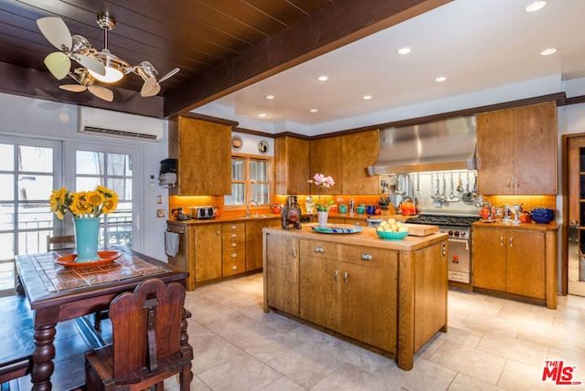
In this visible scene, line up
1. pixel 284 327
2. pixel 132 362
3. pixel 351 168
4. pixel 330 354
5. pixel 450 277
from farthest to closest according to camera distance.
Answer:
pixel 351 168 → pixel 450 277 → pixel 284 327 → pixel 330 354 → pixel 132 362

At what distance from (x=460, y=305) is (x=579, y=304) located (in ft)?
4.65

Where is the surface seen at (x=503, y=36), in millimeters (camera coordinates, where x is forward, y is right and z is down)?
(2771, 1931, -1454)

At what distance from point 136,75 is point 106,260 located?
93.7 inches

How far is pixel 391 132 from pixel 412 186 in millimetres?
996

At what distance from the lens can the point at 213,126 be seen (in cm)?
479

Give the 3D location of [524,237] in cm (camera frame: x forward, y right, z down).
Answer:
(367, 281, 52)

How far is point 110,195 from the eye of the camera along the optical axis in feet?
7.41

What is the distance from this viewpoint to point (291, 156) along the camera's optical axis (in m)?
5.99

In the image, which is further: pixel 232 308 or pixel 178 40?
pixel 232 308

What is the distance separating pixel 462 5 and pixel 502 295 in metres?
3.43

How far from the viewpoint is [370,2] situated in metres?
1.94

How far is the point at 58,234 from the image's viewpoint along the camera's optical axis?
3721mm

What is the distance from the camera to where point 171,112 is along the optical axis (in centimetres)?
427

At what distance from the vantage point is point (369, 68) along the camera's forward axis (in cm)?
347

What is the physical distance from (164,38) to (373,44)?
6.30 feet

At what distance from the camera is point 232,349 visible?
2.63 metres

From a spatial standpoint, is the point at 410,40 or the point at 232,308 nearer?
the point at 410,40

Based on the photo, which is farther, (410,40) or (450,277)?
(450,277)

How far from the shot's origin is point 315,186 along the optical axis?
246 inches

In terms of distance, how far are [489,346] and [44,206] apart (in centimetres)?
495

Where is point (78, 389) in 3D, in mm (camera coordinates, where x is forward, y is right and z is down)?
(1692, -1200, 1087)

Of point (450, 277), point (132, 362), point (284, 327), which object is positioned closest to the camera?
point (132, 362)
